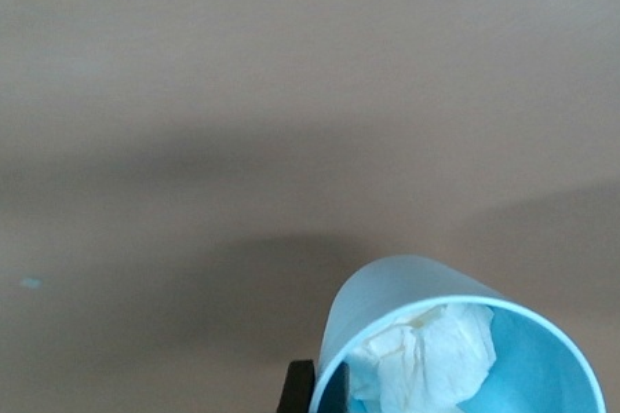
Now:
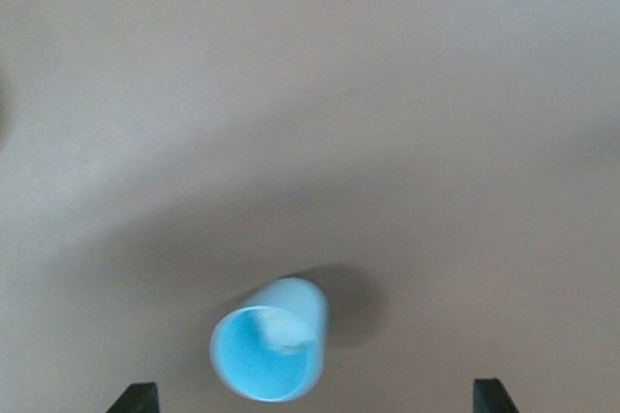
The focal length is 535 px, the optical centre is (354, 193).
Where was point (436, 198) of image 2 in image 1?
[380, 155]
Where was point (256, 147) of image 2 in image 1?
[118, 20]
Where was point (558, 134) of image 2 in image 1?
[585, 91]
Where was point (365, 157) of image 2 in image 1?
[284, 69]
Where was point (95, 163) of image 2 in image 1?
out of view
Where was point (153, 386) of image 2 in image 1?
on the gripper
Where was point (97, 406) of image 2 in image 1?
out of view
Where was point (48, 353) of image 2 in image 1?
out of view
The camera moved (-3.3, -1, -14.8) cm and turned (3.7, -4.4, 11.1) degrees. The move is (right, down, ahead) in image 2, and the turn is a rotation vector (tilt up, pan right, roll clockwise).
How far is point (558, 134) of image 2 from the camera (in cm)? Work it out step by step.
In image 1: (585, 91)
Lens distortion: small
Without the rotation = (585, 91) rotated by (-3.7, 4.4, -11.1) degrees = (610, 76)
Disparity in y = 76 − 134 = -58 px
Pixels from centre = 76 − 193 = -117 px
Depth = (focal length × move down − pixels from centre × move ahead) ÷ disparity = (535 × (-1) − (-117) × (-14.8)) ÷ (-58) = (-535 − 1731.6) ÷ (-58) = -2266.6 ÷ (-58) = 39.1 cm
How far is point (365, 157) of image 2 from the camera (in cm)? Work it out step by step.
In image 1: (284, 69)
Lens distortion: small
Without the rotation = (284, 69) rotated by (-3.7, 4.4, -11.1) degrees = (307, 117)
Disparity in x = 307 − 365 = -58 px
Pixels from centre = 307 − 354 = -47 px
Depth = (focal length × move right − pixels from centre × move ahead) ÷ disparity = (535 × (-3.3) − (-47) × (-14.8)) ÷ (-58) = (-1765.5 − 695.6) ÷ (-58) = -2461.1 ÷ (-58) = 42.4 cm
